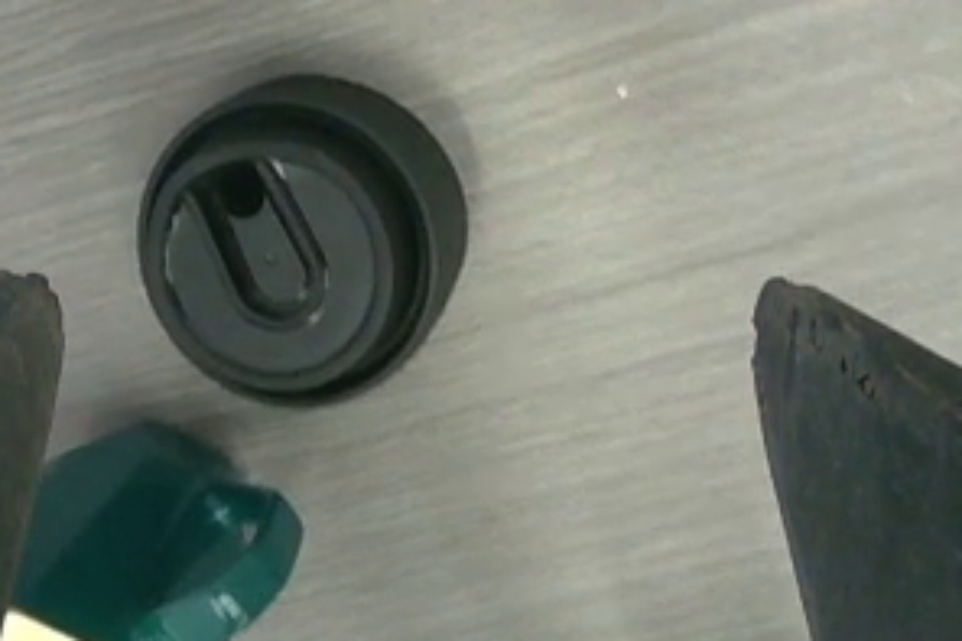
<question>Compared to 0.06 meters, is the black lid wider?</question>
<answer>Yep.</answer>
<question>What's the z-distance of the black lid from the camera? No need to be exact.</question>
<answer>About 0.34 meters.</answer>
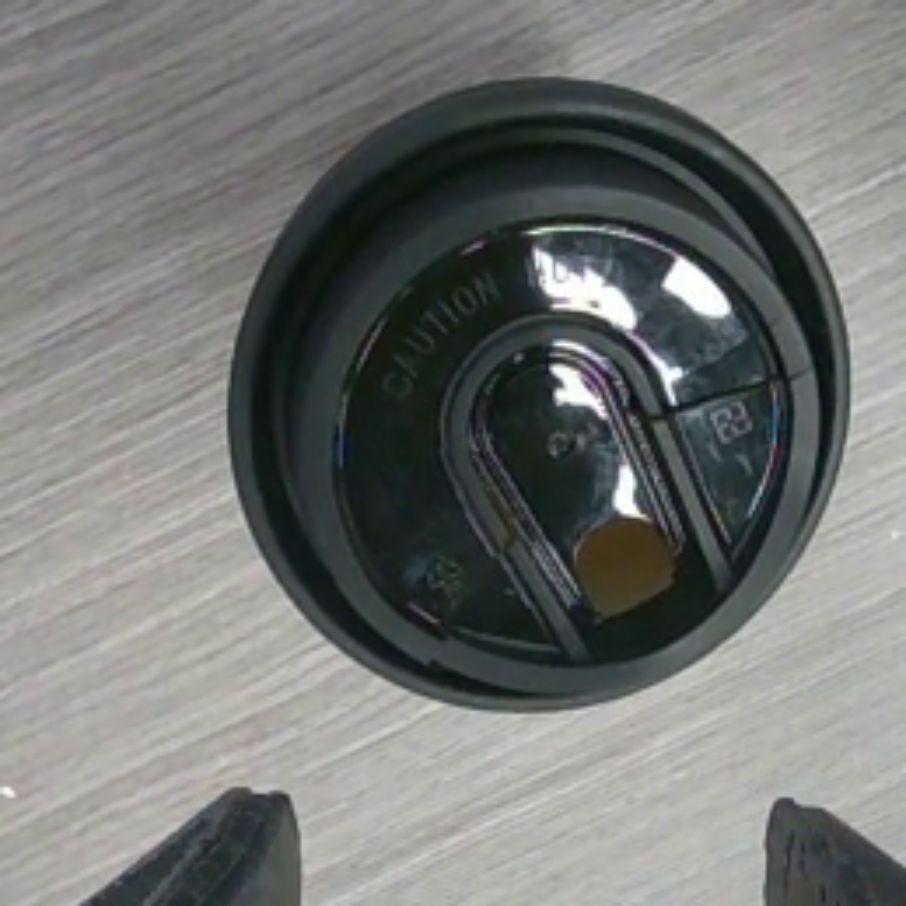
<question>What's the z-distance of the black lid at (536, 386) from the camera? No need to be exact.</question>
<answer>About 0.18 meters.</answer>
